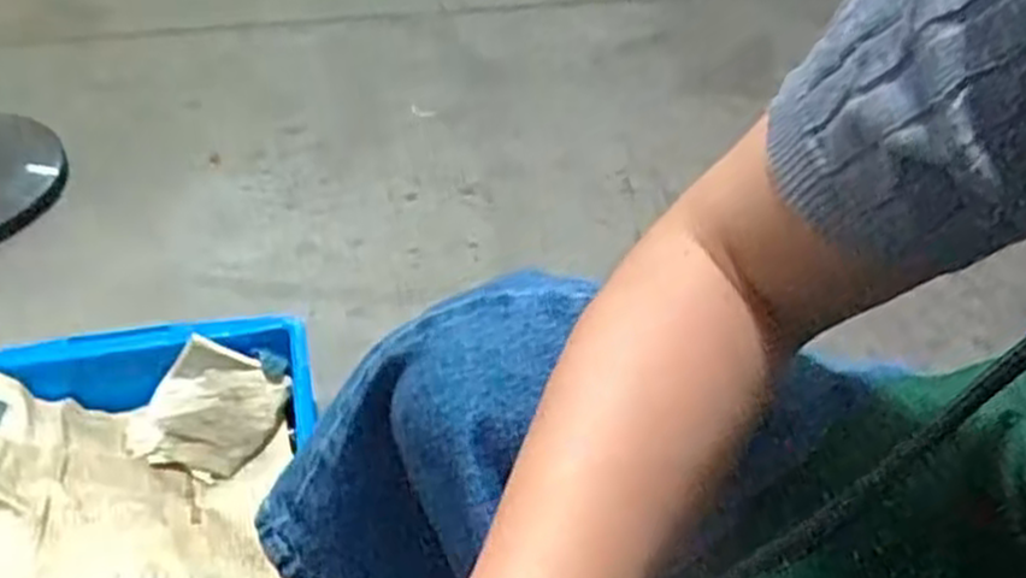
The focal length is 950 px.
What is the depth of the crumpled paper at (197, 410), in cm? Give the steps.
Edges: (222, 345), (150, 464)
Physical size: about 13.5 cm
Size in pixels = sqrt((222 - 150)^2 + (464 - 345)^2) = 139 px
Distance = focal length * physical size / size in pixels = 950 * 13.5 / 139 = 92.3 cm
